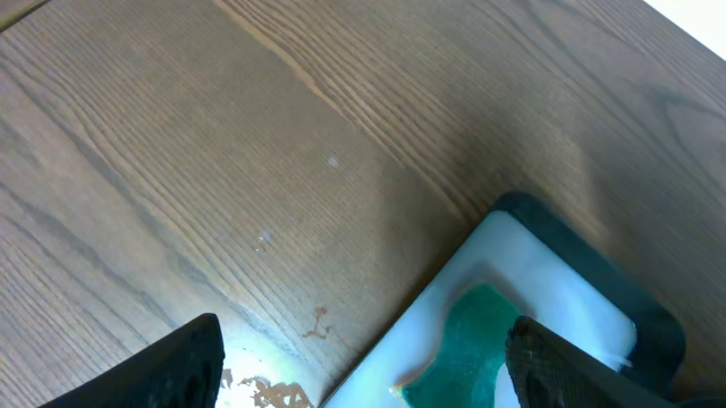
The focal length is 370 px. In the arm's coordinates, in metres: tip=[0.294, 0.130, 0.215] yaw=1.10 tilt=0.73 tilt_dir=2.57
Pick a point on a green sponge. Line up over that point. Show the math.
Green sponge: pixel (457, 380)
Going straight down, the gripper lands at: (339, 313)
Offset right in the picture ~ 0.097 m
Offset up in the picture ~ -0.051 m
Picture right, in the arm's axes = (cos(yaw), sin(yaw)) = (cos(1.10), sin(1.10)) = (0.454, 0.891)
Picture up, in the arm's axes = (-sin(yaw), cos(yaw)) = (-0.891, 0.454)
Move = offset right * picture right + offset up * picture up = 0.097 * (0.454, 0.891) + (-0.051) * (-0.891, 0.454) = (0.089, 0.063) m
Goal = tip + move = (0.294, 0.130) + (0.089, 0.063) = (0.383, 0.193) m
Length of the move = sqrt(0.089**2 + 0.063**2) = 0.109 m
Lined up to begin with (within 0.02 m)? 0.109 >= 0.02, so no
